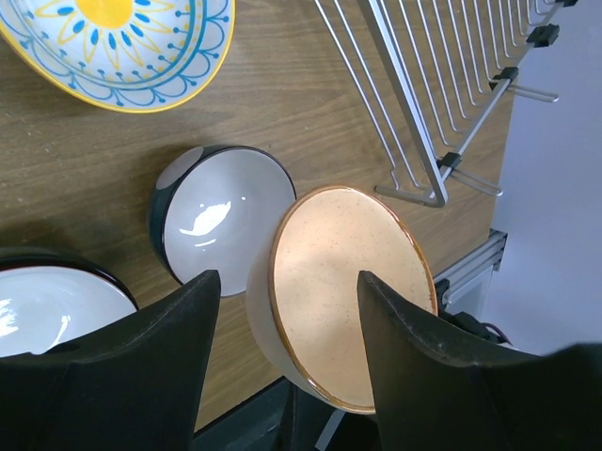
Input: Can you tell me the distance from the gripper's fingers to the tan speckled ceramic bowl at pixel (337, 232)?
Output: roughly 0.059 m
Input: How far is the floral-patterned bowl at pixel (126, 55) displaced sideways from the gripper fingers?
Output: 0.101 m to the left
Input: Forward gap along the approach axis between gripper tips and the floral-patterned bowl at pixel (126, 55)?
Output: roughly 0.142 m
